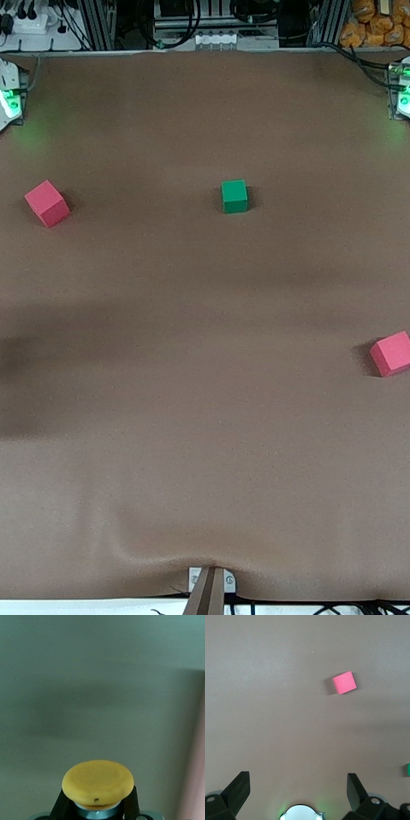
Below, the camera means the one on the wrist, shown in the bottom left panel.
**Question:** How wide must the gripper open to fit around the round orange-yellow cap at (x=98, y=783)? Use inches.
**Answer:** 1.6 in

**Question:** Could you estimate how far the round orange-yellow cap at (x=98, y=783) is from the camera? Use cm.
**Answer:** 14.1 cm

